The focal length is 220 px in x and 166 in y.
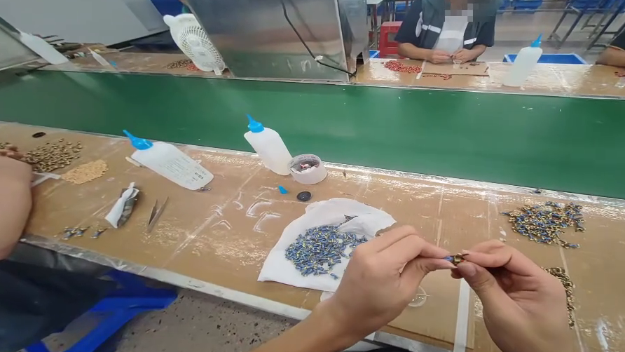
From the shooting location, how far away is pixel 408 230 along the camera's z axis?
180 mm

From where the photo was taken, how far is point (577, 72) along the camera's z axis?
2.433ft

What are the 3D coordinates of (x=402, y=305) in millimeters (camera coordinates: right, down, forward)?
(70, 137, 157)

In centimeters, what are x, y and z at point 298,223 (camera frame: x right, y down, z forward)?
(-2.6, 12.9, 47.2)

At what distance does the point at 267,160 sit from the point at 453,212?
45.1 cm

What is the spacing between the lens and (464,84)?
832 mm

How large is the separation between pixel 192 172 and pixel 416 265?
59.2cm

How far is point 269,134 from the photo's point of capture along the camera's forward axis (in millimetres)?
530

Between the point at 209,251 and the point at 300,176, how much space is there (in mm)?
274

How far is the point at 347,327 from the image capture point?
16.2cm

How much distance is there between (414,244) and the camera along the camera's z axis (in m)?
0.16

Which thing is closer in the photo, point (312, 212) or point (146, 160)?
point (312, 212)

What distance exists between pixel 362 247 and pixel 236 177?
0.54 m

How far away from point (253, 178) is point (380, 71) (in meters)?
0.93

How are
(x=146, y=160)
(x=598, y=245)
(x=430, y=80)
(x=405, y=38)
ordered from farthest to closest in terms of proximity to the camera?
(x=405, y=38), (x=430, y=80), (x=146, y=160), (x=598, y=245)

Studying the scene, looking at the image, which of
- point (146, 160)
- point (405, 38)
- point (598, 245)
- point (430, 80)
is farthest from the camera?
point (405, 38)

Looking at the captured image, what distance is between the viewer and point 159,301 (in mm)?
1250

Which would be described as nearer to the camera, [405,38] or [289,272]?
[289,272]

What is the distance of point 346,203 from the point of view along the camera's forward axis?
1.512ft

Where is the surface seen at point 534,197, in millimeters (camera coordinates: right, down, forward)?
(489, 61, 390)

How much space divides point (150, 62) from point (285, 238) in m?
1.83

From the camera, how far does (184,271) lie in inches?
19.31

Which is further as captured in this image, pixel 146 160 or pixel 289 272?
pixel 146 160
